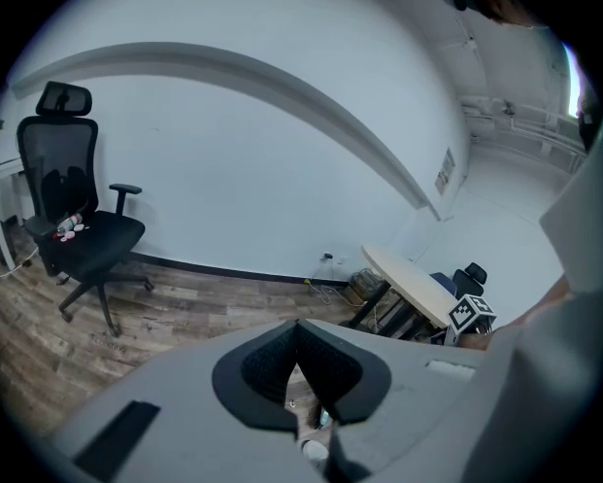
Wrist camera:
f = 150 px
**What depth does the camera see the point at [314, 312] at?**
around 125.0 cm

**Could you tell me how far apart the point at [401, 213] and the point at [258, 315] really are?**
around 184.8 cm

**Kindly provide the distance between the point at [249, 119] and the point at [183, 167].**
around 49.5 cm

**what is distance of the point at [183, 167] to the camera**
around 69.7 cm

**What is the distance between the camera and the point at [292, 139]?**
around 84.5 cm

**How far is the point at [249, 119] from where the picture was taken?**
around 69.9 cm

